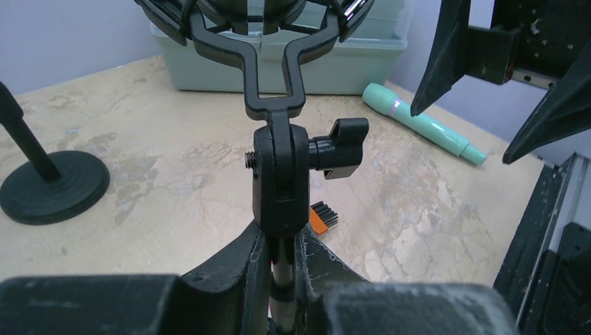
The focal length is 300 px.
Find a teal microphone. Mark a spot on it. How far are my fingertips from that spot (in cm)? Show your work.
Where the fingertips would meet: at (284, 218), depth ≈ 14.8 cm
Teal microphone: at (380, 98), depth ≈ 54.7 cm
Forward = object depth - fingertip depth = 54.7 - 14.8 = 39.9 cm
Right of the fingertips ≈ 15.6 cm
Down from the fingertips ≈ -15.3 cm
Total distance = sqrt(forward^2 + right^2 + down^2) = sqrt(39.9^2 + 15.6^2 + (-15.3)^2) = 45.5 cm
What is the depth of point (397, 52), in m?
0.53
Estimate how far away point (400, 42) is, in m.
0.52
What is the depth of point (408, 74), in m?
0.68
